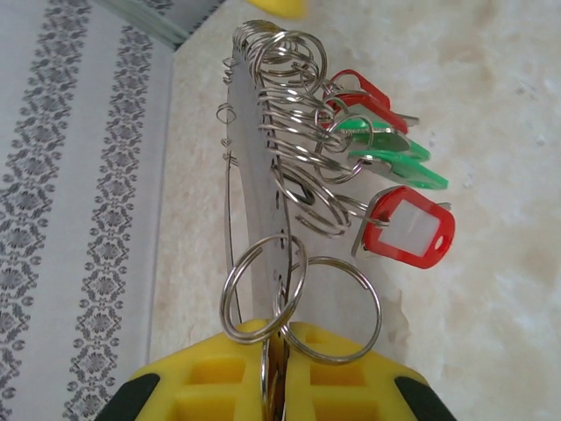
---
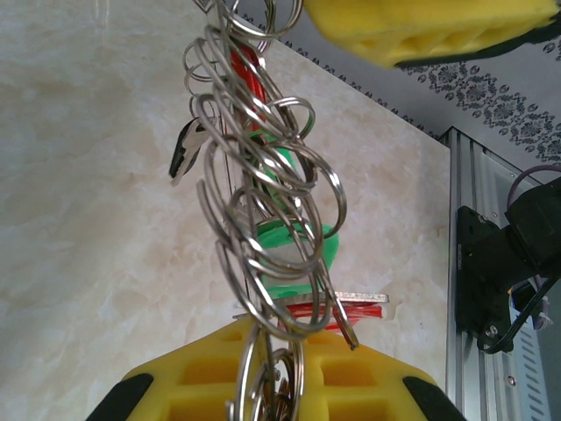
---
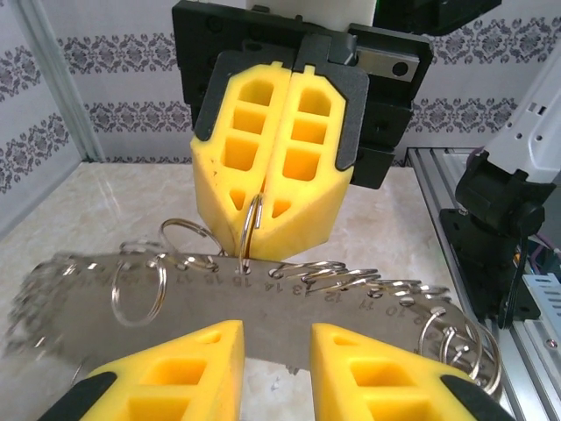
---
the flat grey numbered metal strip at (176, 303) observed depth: 10.4 centimetres
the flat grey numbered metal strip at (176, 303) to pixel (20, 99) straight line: 75.0 centimetres
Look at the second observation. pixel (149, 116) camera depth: 37.3 centimetres
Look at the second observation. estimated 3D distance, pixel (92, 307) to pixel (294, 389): 23.7 centimetres
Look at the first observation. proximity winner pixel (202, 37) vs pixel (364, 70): Pixel (364, 70)
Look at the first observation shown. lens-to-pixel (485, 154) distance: 27.4 centimetres
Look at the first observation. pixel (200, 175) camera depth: 57.3 centimetres
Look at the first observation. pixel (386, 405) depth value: 5.7 centimetres
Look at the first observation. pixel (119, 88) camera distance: 69.2 centimetres
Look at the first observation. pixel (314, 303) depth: 35.9 centimetres
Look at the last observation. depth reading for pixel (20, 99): 64.9 centimetres
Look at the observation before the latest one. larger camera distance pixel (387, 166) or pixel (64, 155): Pixel (387, 166)
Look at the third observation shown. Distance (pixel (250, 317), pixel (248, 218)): 3.1 centimetres
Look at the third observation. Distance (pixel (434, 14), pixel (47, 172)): 77.1 centimetres
